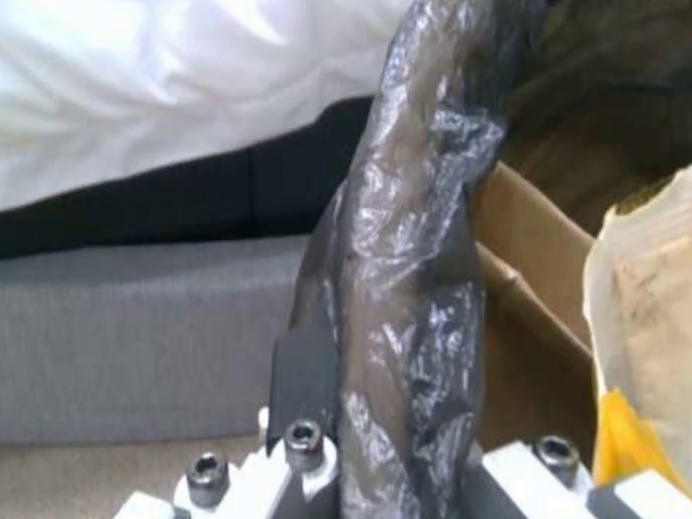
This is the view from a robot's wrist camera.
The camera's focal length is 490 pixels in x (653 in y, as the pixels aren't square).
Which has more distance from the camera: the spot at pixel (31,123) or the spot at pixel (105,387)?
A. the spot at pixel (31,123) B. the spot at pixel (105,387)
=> B.
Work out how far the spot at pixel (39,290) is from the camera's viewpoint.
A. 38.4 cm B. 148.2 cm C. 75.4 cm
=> A.
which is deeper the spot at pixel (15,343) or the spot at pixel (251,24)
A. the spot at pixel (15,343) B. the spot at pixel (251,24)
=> A.
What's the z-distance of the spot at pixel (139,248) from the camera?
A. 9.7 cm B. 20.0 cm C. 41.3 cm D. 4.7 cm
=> C.
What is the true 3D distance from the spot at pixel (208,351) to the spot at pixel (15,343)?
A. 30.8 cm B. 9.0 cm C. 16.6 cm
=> C.
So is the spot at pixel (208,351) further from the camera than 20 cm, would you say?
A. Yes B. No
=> A.
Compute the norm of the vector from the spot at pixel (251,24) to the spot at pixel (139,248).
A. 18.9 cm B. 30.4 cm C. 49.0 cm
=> A.
